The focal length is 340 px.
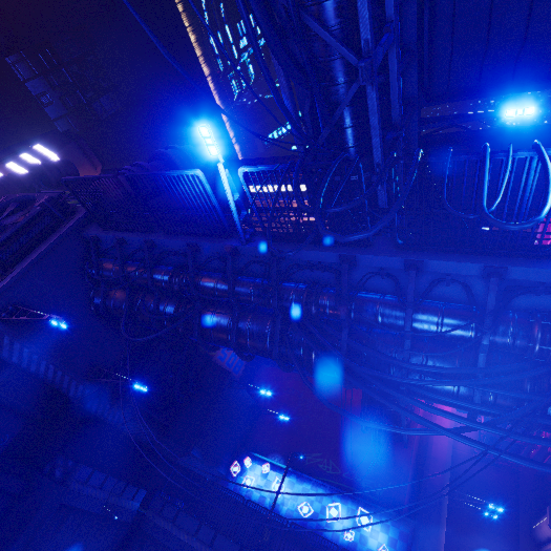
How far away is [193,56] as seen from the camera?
3150 inches

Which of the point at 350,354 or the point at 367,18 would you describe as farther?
the point at 350,354

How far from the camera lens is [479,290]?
7363mm

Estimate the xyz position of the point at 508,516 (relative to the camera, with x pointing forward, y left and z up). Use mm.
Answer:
(23210, -16165, -16751)

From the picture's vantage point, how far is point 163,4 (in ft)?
233

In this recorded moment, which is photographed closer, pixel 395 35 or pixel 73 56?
pixel 395 35

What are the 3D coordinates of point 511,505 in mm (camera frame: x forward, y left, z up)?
(23566, -16636, -16197)

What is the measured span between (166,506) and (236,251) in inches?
636

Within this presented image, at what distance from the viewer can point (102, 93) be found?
7912 centimetres

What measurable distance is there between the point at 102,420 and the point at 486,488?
26.8 meters

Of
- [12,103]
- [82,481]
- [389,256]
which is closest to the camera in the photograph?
[389,256]

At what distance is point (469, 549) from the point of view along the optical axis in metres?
22.7

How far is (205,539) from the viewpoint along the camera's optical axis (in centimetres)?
1644

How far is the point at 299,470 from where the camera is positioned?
23753 millimetres

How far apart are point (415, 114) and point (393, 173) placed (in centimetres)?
631

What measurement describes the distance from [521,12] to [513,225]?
848cm

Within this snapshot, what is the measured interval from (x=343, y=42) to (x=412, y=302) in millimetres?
5532

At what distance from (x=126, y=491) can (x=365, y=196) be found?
1922cm

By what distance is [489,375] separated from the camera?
7.30m

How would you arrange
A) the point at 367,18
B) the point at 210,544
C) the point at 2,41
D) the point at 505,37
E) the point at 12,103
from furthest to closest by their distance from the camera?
the point at 12,103
the point at 2,41
the point at 210,544
the point at 505,37
the point at 367,18

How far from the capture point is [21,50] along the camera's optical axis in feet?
211

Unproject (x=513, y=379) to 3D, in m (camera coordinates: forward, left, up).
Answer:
(6.74, -4.80, -2.10)

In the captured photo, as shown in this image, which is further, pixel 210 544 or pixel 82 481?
pixel 210 544
